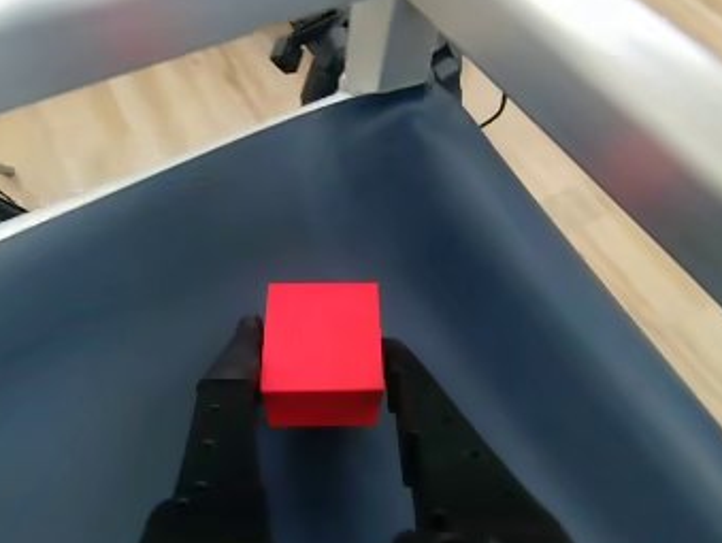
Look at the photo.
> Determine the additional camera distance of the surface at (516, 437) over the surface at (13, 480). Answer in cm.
Approximately 3 cm.
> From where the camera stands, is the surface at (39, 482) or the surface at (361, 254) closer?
The surface at (39, 482).
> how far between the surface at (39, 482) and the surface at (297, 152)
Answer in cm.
Approximately 13 cm.
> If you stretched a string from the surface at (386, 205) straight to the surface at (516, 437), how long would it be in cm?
Approximately 9 cm.
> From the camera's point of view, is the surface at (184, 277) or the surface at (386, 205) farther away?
The surface at (386, 205).
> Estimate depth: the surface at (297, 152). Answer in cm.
Approximately 20 cm.
